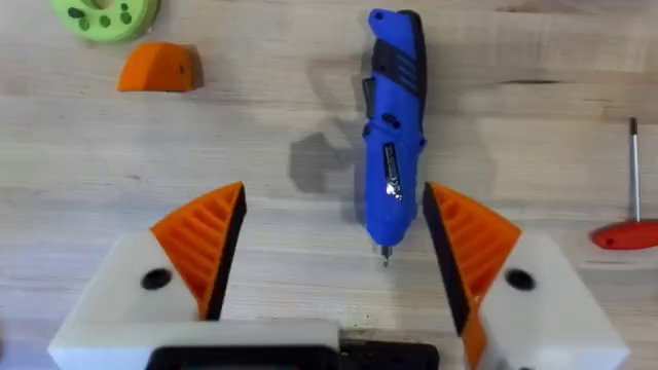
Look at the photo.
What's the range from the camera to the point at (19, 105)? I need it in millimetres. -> 361 millimetres
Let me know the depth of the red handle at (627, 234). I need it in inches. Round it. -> 14 inches
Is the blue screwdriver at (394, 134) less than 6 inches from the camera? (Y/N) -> N
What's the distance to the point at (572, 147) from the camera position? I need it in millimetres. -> 353 millimetres
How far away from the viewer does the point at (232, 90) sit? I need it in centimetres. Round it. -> 35 centimetres
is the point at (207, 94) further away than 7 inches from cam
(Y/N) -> Y
